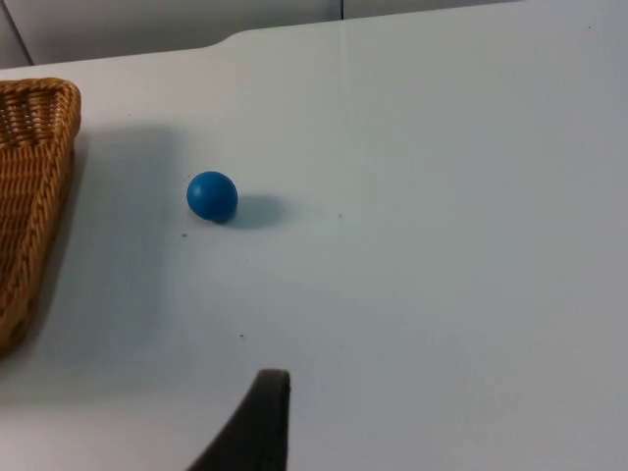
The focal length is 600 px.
Q1. need width of the ball at pixel 212,194
Round it.
A1. Around 4 cm

Q2. Tell me the distance from the camera to the ball at pixel 212,194. Round it.
A2. Around 49 cm

